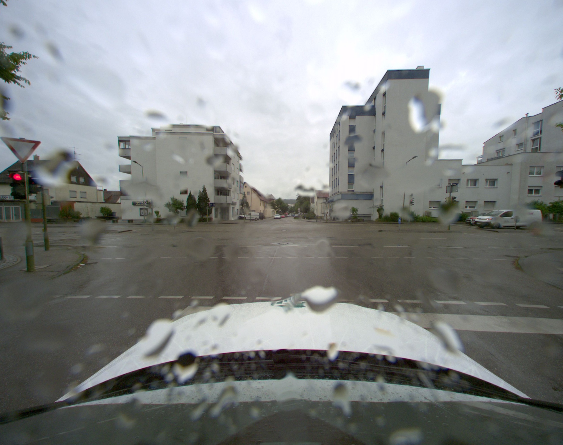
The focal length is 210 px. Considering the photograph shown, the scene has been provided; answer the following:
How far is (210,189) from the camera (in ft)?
116

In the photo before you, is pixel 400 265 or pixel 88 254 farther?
pixel 88 254

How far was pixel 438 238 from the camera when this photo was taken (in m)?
15.2

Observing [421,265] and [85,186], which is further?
[85,186]

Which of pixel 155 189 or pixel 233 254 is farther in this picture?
pixel 155 189

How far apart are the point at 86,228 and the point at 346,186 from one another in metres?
36.7

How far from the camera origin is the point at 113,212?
4303cm

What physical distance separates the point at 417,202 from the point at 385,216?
588 cm

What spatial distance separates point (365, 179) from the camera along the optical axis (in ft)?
120

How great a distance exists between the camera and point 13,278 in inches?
240

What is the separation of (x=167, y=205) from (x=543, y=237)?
41.3 m

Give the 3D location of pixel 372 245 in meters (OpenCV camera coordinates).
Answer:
(5.07, 1.40, 12.32)

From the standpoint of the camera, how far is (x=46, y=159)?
696 cm

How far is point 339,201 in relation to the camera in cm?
3917

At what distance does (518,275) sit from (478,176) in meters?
34.1

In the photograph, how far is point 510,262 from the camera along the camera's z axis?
7.84 meters

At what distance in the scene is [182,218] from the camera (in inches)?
1399

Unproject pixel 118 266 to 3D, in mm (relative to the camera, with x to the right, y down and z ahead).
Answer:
(-6053, 1633, 7646)

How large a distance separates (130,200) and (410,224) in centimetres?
4247

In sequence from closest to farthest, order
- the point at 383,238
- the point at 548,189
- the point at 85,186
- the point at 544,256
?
the point at 544,256 < the point at 383,238 < the point at 548,189 < the point at 85,186

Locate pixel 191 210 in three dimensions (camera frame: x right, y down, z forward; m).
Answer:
(-14.28, -1.67, 31.98)

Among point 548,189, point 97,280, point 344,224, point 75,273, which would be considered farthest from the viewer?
point 548,189

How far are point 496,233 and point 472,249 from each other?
970cm
